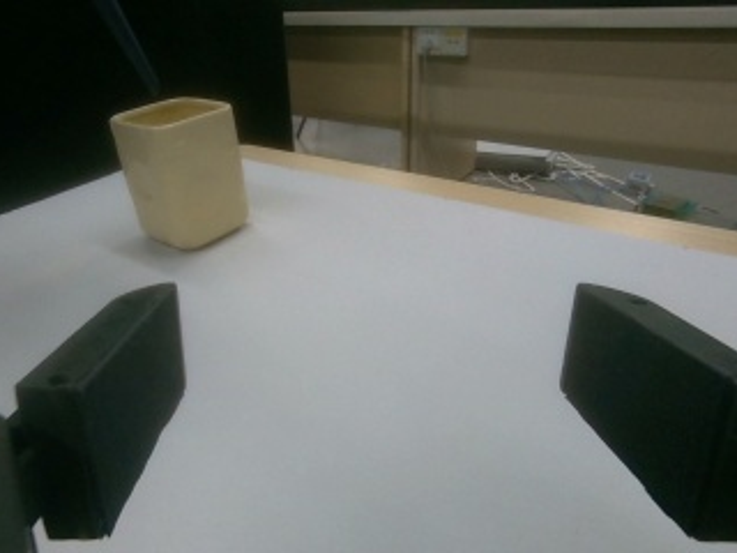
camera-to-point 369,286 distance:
37 centimeters
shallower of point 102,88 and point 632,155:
point 102,88
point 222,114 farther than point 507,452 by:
14 centimeters
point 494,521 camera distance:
21 centimeters
